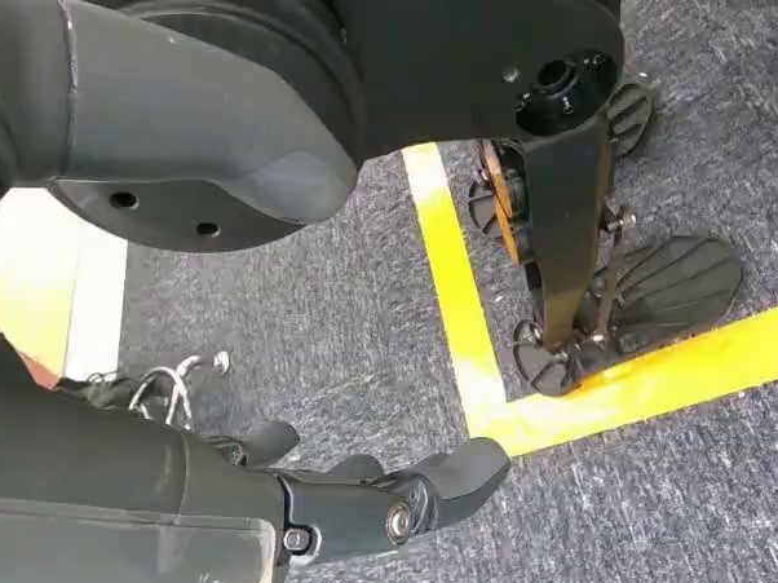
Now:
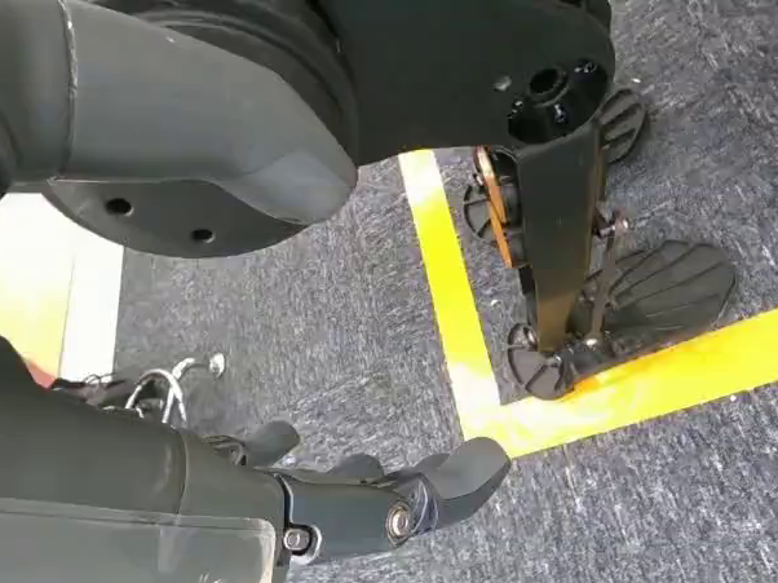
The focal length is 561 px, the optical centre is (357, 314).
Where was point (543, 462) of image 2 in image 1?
[549, 459]
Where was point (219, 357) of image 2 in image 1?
[223, 354]
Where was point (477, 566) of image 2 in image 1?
[483, 564]
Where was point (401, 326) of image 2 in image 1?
[406, 323]
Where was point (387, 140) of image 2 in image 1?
[394, 131]
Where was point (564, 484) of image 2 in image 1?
[570, 481]
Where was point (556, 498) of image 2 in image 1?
[563, 495]
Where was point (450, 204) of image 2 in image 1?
[455, 201]
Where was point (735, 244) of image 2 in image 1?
[744, 239]
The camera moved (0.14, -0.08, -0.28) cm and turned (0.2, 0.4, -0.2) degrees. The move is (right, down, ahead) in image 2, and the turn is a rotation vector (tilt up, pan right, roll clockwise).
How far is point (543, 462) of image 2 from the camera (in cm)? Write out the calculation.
In image 1: (549, 459)
Lens distortion: small
Without the rotation = (549, 459) rotated by (-0.2, -0.4, 0.2) degrees = (544, 461)
Shift in x = 544 - 543 = 1 px, too small to triangulate
Estimated depth ≈ 70.6 cm
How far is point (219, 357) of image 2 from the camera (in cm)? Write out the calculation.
In image 1: (223, 354)
Lens distortion: small
Without the rotation = (223, 354) rotated by (-0.2, -0.4, 0.2) degrees = (219, 356)
Shift in y = 356 - 357 = -1 px, too small to triangulate
Estimated depth ≈ 126.6 cm
